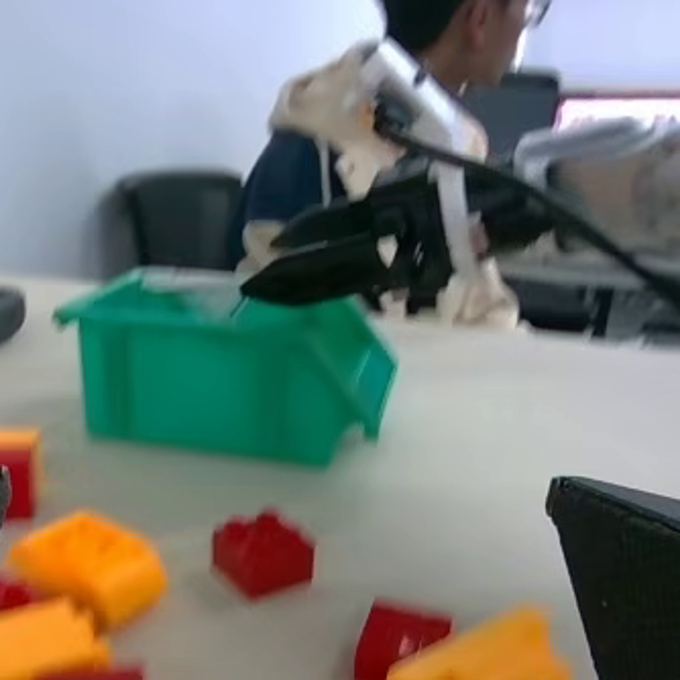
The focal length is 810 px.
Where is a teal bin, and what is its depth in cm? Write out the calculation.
Position in the image: (176, 391)
Opposite edges: (80, 345), (389, 386)
Apparent size = √((389 - 80)² + (386 - 345)²) = 312 px
Actual size ≈ 18.1 cm
Distance from the camera = focal length · actual size / apparent size = 810 · 18.1 / 312 = 47.0 cm
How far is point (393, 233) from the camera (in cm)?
37.6
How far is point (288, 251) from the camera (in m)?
0.416
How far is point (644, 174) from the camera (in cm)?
33.8
